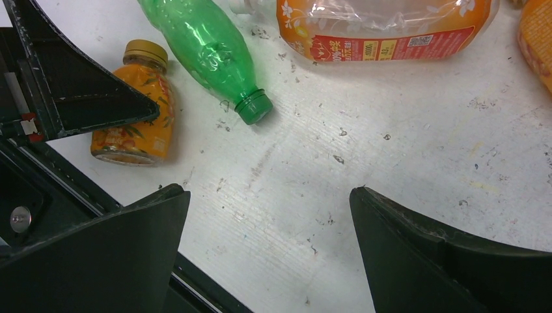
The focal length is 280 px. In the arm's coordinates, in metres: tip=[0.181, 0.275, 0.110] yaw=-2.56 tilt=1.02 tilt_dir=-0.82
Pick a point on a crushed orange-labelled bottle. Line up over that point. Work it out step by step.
Crushed orange-labelled bottle: at (384, 26)
Going straight down, the gripper lands at: (300, 191)
Offset right in the image: about 0.068 m
Offset up in the image: about 0.109 m
Image right, in the arm's axes = (cos(yaw), sin(yaw)) = (cos(-2.56), sin(-2.56)) = (-0.836, -0.549)
Image up, in the arm's axes = (-sin(yaw), cos(yaw)) = (0.549, -0.836)
Move = offset right * image right + offset up * image up = 0.068 * (-0.836, -0.549) + 0.109 * (0.549, -0.836) = (0.003, -0.128) m
Goal = tip + move = (0.181, 0.275) + (0.003, -0.128) = (0.184, 0.147) m
Length of the move = sqrt(0.003^2 + (-0.128)^2) = 0.128 m
Lined up already (within 0.02 m)? 0.128 >= 0.02, so no
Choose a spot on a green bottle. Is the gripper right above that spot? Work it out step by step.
Green bottle: at (206, 49)
Going straight down, the gripper lands at: (300, 191)
Offset right in the image: about -0.071 m
Offset up in the image: about 0.117 m
Image right, in the arm's axes = (cos(yaw), sin(yaw)) = (cos(-2.56), sin(-2.56)) = (-0.836, -0.549)
Image up, in the arm's axes = (-sin(yaw), cos(yaw)) = (0.549, -0.836)
Move = offset right * image right + offset up * image up = -0.071 * (-0.836, -0.549) + 0.117 * (0.549, -0.836) = (0.124, -0.059) m
Goal = tip + move = (0.181, 0.275) + (0.124, -0.059) = (0.305, 0.216) m
Length of the move = sqrt(0.124^2 + (-0.059)^2) = 0.137 m
Lined up (within 0.02 m)? 0.137 >= 0.02, so no
